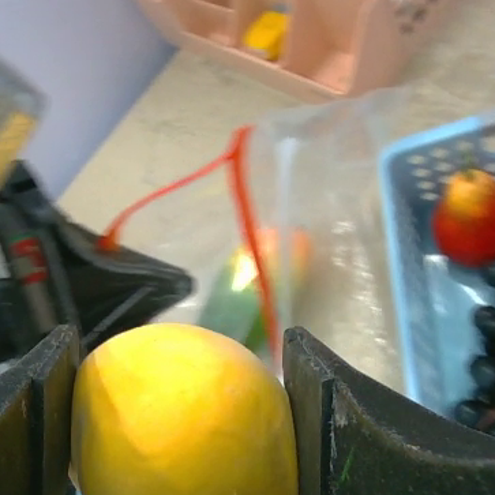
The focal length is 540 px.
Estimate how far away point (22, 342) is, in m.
0.221
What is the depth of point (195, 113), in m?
0.612
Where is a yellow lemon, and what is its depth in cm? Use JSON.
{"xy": [184, 464], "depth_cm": 10.4}
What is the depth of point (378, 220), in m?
0.443
